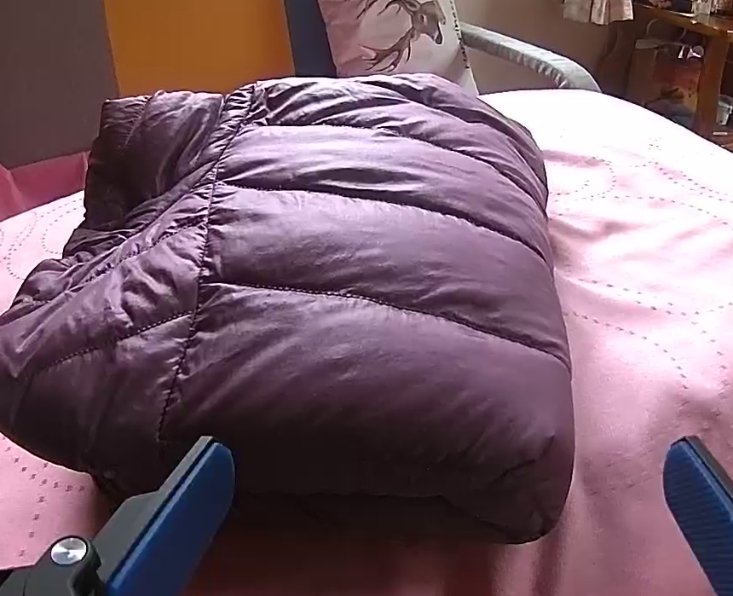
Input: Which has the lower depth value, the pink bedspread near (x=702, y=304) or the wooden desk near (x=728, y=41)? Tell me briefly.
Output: The pink bedspread, I think.
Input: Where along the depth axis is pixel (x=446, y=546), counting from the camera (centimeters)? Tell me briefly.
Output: Looks like 21.3 cm.
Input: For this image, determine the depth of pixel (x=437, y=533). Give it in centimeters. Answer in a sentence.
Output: Pixel (x=437, y=533) sits about 19.6 cm away.
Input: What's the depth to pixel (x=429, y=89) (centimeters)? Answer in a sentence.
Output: Pixel (x=429, y=89) sits about 34.1 cm away.
